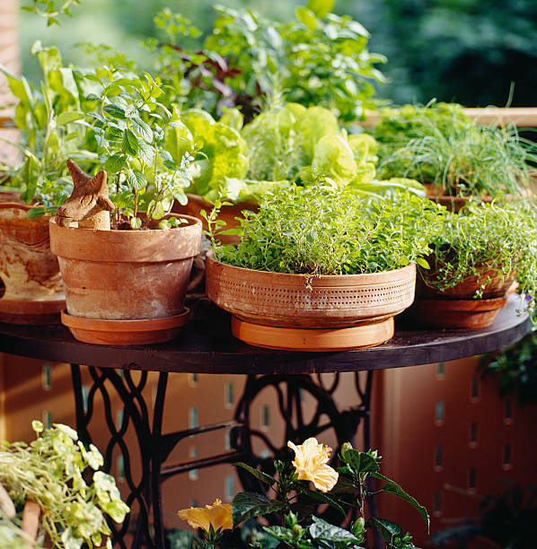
Question: Not the length, the width: how wide is the potted herb at <139, 229>?
Options: 2.4 ft | 1.2 ft | 0.6 ft
Answer: 0.6 ft

Question: The terracotta saucer at <313, 336> vs the pot rim at <317, 276>: which is larger in real life?
Options: the pot rim | the terracotta saucer
Answer: the pot rim

Question: What depth would a depth sensor at the camera report for the shallow ceramic bowl planter at <310, 307>?
Options: 6.3 ft | 3.1 ft | 4.4 ft
Answer: 4.4 ft

Question: real length of the shallow ceramic bowl planter at <310, 307>?
Options: 0.9 ft | 1.8 ft | 0.4 ft
Answer: 0.9 ft

